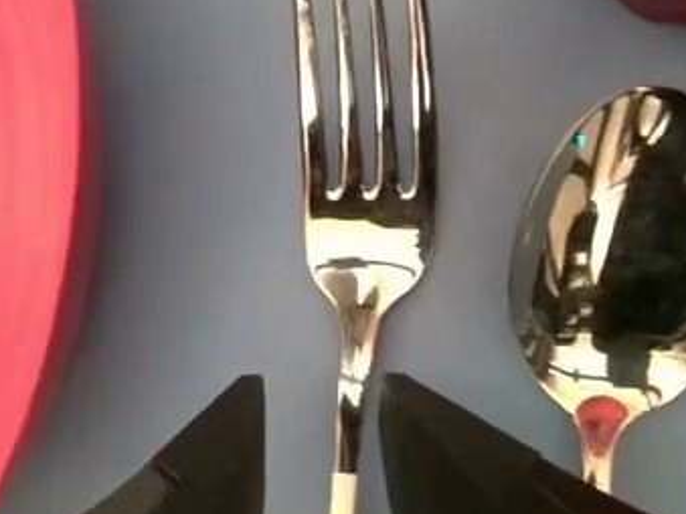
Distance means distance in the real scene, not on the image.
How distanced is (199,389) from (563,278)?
0.073 meters

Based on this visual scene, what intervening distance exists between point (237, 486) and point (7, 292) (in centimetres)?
9.5

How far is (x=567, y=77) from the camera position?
119 mm

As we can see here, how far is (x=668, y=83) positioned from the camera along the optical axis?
11.6cm

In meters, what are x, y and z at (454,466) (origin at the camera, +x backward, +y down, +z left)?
(-0.074, 0.024, -0.012)

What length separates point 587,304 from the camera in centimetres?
10.8

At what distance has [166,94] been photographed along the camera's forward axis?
0.450ft

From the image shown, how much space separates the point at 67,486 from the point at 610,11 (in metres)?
0.143

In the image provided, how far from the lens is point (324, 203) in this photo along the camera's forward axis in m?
0.126

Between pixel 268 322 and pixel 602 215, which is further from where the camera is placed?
pixel 268 322

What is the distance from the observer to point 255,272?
0.428ft

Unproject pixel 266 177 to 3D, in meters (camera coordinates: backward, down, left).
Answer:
(-0.131, -0.016, 0.016)

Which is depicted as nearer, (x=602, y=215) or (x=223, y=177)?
(x=602, y=215)

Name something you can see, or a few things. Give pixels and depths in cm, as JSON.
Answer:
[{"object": "spoon", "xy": [626, 270], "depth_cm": 10.7}, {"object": "fork", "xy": [361, 229], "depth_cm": 12.4}]

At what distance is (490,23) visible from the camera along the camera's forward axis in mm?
123

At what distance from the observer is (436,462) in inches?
3.11

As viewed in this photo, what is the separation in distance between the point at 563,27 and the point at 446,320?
0.055 meters

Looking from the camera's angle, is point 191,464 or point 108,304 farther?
point 108,304
